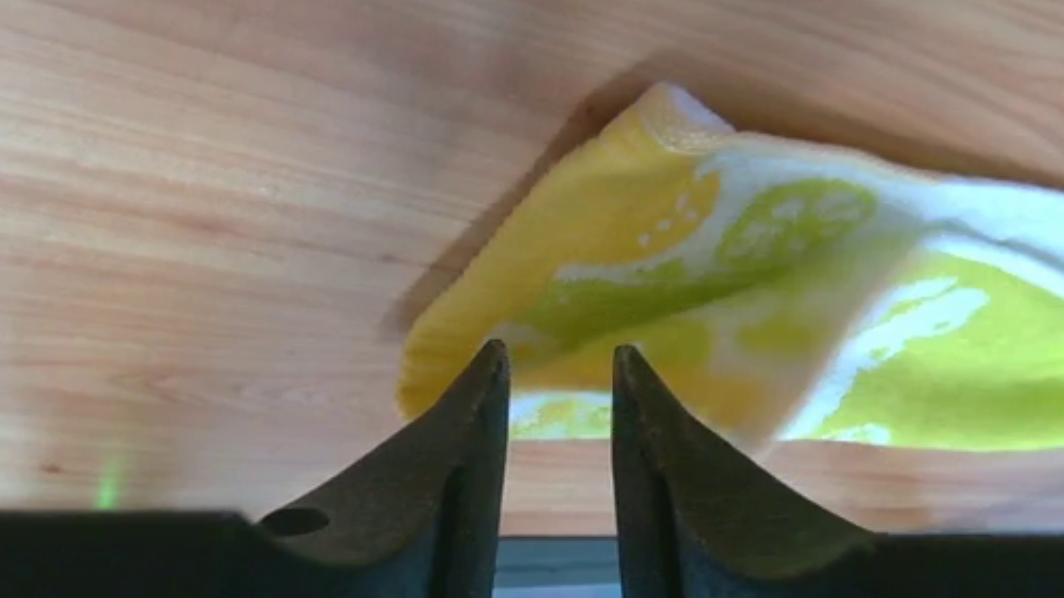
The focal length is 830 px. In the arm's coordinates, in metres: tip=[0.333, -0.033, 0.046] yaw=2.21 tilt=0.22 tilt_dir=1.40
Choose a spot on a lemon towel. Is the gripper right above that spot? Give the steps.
Lemon towel: pixel (817, 291)
Spot straight below the gripper: (536, 216)
Gap right in the image ≈ 0.066 m
Gap up in the image ≈ -0.035 m
Image right, in the arm's axes = (cos(yaw), sin(yaw)) = (cos(2.21), sin(2.21)) = (-0.597, 0.803)
Image up, in the arm's axes = (-sin(yaw), cos(yaw)) = (-0.803, -0.597)
Move = gap right × image right + gap up × image up = 0.066 × (-0.597, 0.803) + (-0.035) × (-0.803, -0.597) = (-0.011, 0.074) m
Target = tip + move = (0.333, -0.033) + (-0.011, 0.074) = (0.322, 0.041) m
Distance to move = √((-0.011)² + 0.074²) = 0.075 m
Lined up (within 0.02 m)? 0.075 ≥ 0.02, so no
